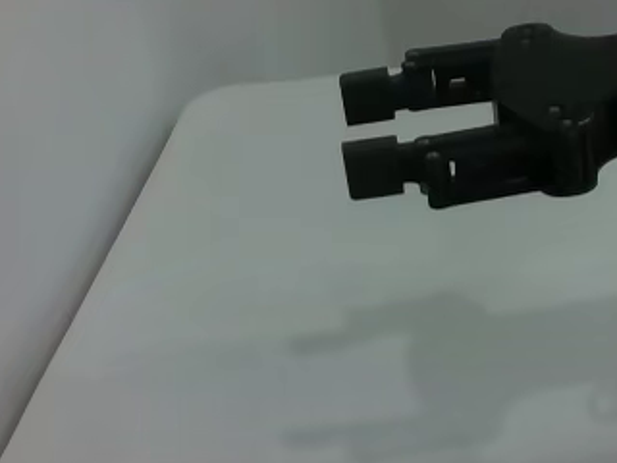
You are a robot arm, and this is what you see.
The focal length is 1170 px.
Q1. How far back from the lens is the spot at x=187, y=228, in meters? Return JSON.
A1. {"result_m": 0.595}

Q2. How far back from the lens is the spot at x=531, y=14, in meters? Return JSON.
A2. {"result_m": 1.024}

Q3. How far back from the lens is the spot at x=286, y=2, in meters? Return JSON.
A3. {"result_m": 0.828}

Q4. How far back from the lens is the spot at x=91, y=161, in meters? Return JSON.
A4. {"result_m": 0.575}

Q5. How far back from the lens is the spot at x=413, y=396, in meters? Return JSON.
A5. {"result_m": 0.463}

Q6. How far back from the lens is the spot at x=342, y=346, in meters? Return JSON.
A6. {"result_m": 0.497}

